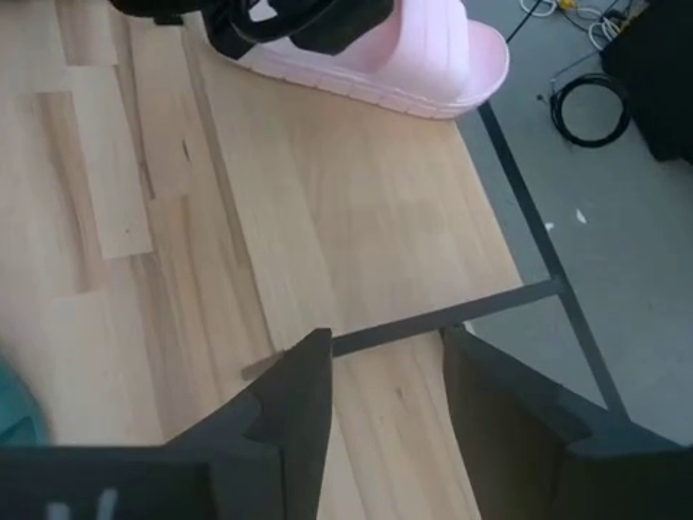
Question: Check which of the spot at pixel [143, 166] and the spot at pixel [409, 35] is farther from the camera.
Answer: I'd go with the spot at pixel [143, 166].

Question: If I drew a straight line from the spot at pixel [302, 158] to the thin black shelf bar at [448, 314], how long would it be, in m?
Answer: Estimated: 0.152 metres.

Question: Which of these is closer to the viewer: the thin black shelf bar at [448, 314] or the spot at pixel [650, 28]?
Answer: the thin black shelf bar at [448, 314]

Question: How much distance separates the camera from the spot at pixel [588, 301], in m?
Answer: Maybe 1.638 metres.

